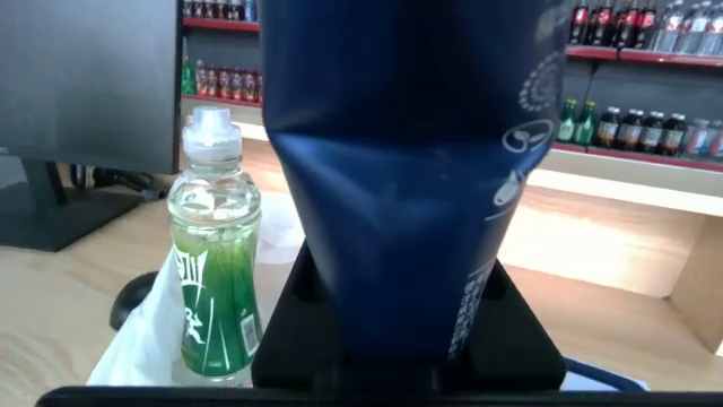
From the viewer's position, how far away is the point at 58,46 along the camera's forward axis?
52.9 centimetres

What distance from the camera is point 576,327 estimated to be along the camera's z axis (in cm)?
45.4

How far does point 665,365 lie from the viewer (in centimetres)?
40.6

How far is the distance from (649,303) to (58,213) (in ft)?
2.980

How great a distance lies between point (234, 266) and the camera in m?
0.295

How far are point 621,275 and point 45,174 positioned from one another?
2.947ft

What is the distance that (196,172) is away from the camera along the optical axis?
268 millimetres

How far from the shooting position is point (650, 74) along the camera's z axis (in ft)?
5.576

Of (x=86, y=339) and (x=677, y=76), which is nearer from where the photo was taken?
(x=86, y=339)

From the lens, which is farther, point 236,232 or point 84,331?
point 84,331

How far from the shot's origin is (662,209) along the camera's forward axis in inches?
19.17

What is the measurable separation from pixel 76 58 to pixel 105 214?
0.241 m

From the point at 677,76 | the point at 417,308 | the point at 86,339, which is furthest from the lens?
the point at 677,76

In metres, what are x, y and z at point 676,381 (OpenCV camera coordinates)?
(0.327, 0.184, 0.387)

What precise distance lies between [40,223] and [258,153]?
1.151 ft

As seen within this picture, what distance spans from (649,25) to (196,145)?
1.951 meters

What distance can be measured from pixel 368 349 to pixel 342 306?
0.034 ft

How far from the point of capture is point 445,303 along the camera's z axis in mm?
61

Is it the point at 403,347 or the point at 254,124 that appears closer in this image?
the point at 403,347

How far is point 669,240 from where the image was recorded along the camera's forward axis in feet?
1.640

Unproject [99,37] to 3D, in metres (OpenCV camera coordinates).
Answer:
(-0.363, -0.231, 0.518)

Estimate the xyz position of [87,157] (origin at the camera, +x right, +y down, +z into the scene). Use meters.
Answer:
(-0.401, -0.068, 0.547)

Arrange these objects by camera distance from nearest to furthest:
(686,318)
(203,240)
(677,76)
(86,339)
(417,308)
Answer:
1. (417,308)
2. (203,240)
3. (86,339)
4. (686,318)
5. (677,76)
